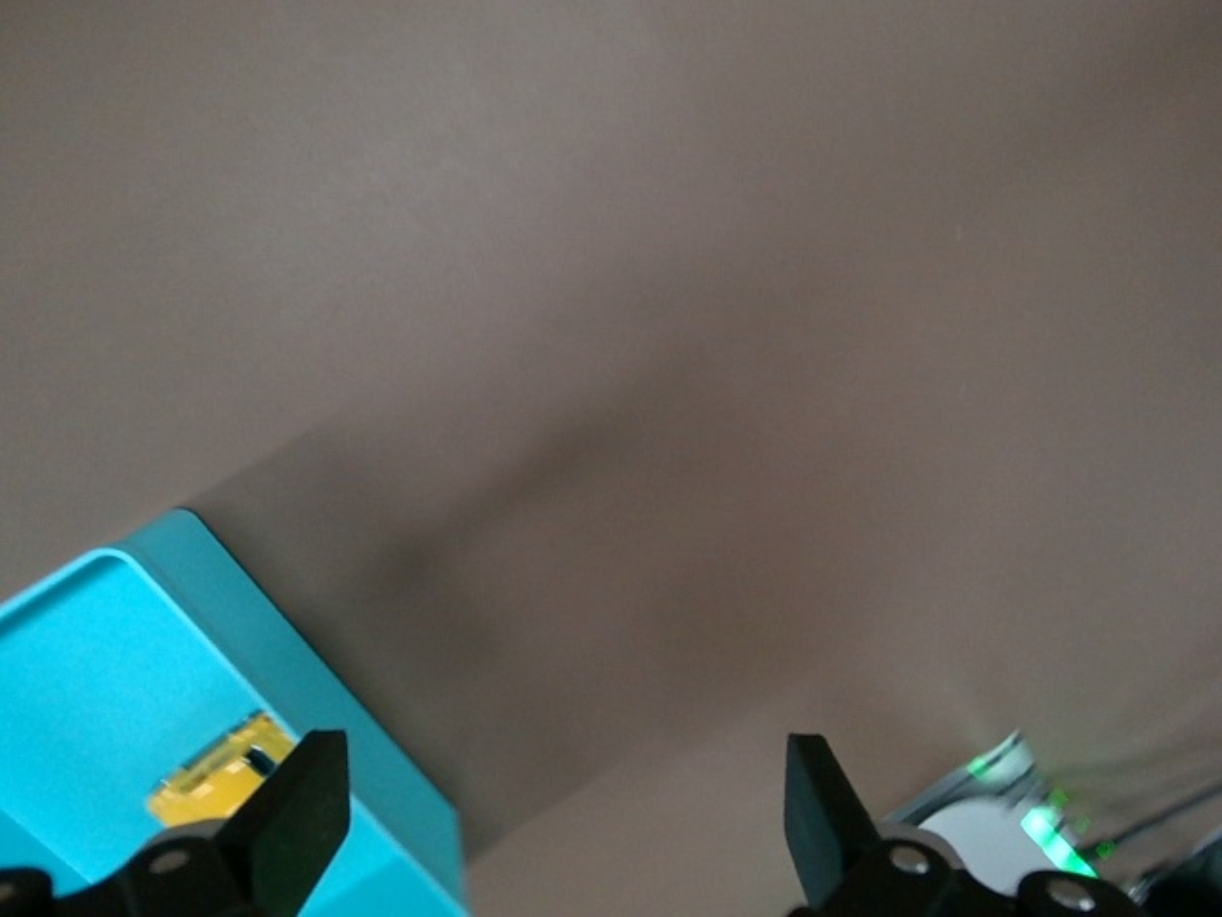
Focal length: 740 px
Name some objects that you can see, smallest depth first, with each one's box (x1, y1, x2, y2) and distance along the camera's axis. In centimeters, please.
yellow toy car: [147, 713, 294, 827], 46.9 cm
blue plastic bin: [0, 510, 466, 917], 47.4 cm

